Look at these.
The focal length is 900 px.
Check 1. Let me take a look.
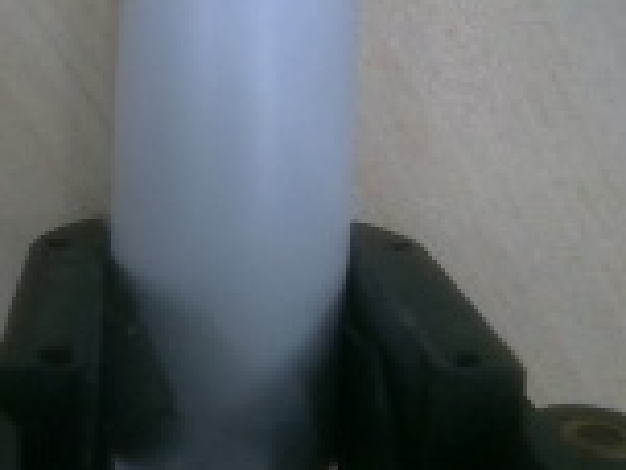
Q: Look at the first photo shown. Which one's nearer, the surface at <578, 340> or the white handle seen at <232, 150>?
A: the white handle seen at <232, 150>
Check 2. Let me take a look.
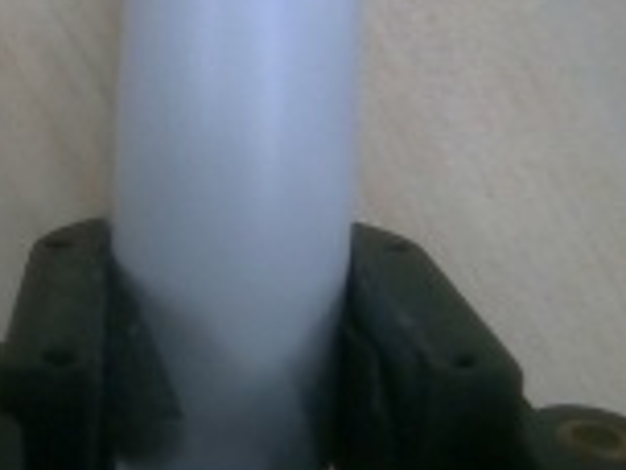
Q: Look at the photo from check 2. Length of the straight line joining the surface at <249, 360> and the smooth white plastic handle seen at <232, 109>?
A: 0.023 m
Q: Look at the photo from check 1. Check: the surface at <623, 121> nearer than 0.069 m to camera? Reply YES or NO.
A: NO
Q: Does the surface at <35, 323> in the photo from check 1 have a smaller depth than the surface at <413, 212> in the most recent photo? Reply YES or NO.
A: YES
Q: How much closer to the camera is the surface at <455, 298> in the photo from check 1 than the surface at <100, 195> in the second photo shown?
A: 0.025 m
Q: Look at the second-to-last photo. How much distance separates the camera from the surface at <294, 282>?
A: 0.084 m
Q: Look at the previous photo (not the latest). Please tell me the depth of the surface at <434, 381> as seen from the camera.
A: 0.074 m
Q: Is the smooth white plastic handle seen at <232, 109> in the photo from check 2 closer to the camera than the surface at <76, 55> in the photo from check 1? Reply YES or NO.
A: YES
